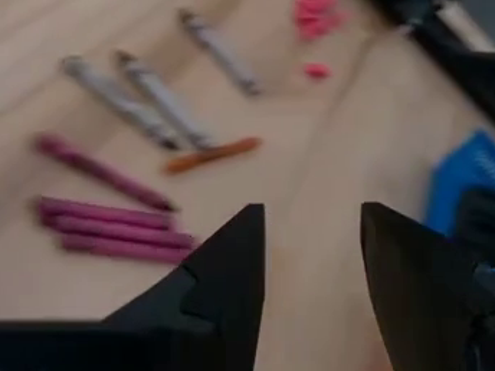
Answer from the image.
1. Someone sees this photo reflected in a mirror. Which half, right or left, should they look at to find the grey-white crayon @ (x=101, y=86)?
right
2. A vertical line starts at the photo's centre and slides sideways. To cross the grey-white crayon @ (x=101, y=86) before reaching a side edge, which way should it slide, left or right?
left
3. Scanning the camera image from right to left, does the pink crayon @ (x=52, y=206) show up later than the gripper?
yes
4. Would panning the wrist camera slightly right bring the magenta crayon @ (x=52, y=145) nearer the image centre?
no
